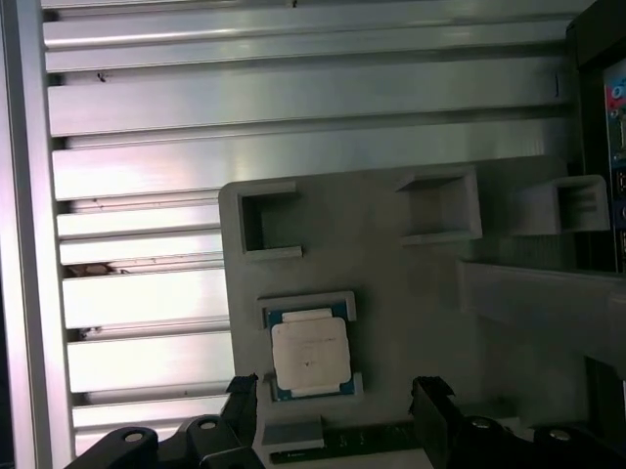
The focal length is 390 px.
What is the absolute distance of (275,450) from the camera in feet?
0.693

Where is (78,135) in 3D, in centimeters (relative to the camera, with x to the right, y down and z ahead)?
(-14.5, -6.5, 23.8)

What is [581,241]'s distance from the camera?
0.236 meters

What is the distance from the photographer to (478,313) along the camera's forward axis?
0.220 metres

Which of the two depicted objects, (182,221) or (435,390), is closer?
(435,390)

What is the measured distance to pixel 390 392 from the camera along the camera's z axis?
0.775ft

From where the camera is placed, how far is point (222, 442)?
0.302ft

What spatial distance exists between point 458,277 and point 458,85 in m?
0.121

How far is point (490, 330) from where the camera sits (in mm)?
238

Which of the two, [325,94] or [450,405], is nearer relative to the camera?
[450,405]

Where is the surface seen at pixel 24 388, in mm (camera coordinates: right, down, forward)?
(-177, 92, 235)

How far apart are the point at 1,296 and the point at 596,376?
1.227ft

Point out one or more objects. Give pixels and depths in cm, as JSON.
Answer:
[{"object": "long thin card", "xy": [342, 454], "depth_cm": 21.2}, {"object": "grey plastic tray", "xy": [411, 283], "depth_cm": 23.6}, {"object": "cpu", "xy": [309, 354], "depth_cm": 22.0}]

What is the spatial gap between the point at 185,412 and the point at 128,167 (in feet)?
0.514

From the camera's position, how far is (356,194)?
0.235m

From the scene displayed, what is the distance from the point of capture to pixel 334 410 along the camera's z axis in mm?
235

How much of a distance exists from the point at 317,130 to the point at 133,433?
0.193 metres
